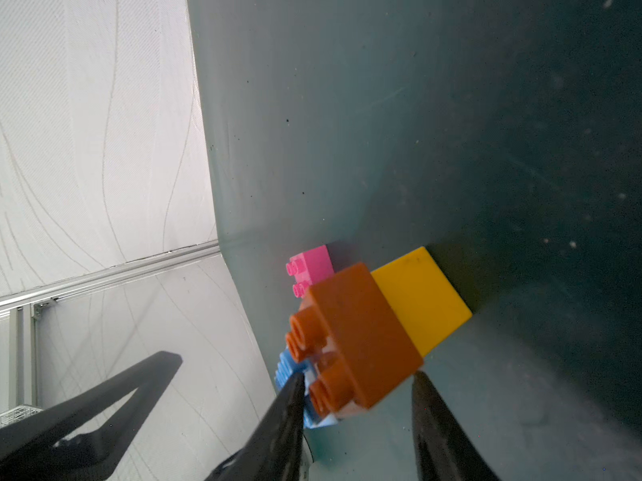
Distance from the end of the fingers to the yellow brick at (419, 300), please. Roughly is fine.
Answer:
4 centimetres.
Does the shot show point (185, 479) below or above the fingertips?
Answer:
Below.
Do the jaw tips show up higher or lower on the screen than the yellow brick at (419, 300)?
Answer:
Lower.
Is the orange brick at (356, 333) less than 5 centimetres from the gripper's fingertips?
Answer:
Yes.
